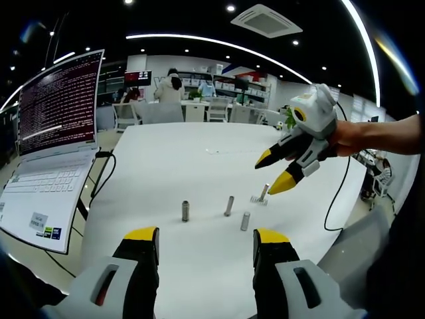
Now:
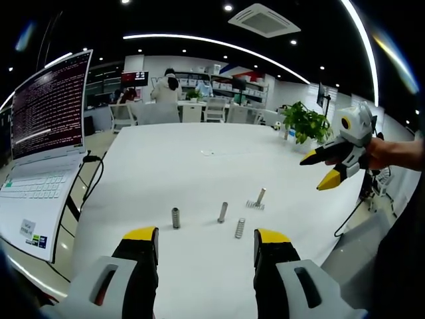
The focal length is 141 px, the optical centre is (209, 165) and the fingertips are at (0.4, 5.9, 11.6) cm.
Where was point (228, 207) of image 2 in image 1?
[234, 201]
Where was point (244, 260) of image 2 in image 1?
[247, 256]
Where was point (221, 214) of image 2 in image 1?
[227, 208]
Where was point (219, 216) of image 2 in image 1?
[226, 210]
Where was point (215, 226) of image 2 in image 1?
[222, 220]
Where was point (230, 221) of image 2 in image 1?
[236, 215]
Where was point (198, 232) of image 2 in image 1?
[206, 225]
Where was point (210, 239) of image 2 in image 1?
[217, 232]
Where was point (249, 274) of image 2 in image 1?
[250, 272]
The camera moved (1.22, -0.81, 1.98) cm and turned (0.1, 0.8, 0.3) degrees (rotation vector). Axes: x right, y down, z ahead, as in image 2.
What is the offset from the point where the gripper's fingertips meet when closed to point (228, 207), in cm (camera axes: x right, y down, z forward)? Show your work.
Same point in image 1: (234, 201)
Lens distortion: small
With the camera's turn undone = (234, 201) rotated by (-0.1, -0.8, -0.3) degrees = (232, 201)
Disparity in y = 201 - 207 = -6 px, too small to triangulate
Estimated depth: about 35.1 cm
Right of the camera: about 5.1 cm
Down from the camera: about 10.8 cm
Offset = (right, down, depth) - fingertips = (5.1, 10.8, 35.1) - (0.4, 5.9, 11.6) = (4.7, 4.9, 23.5) cm
Between the fingers? no
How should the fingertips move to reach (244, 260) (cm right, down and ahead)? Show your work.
Same point in image 1: (247, 256)
Lens distortion: too large to triangulate
Estimated depth: about 22.2 cm
Right of the camera: about 6.9 cm
Down from the camera: about 18.3 cm
Offset = (right, down, depth) - fingertips = (6.9, 18.3, 22.2) - (0.4, 5.9, 11.6) = (6.5, 12.4, 10.6) cm
Between the fingers? no
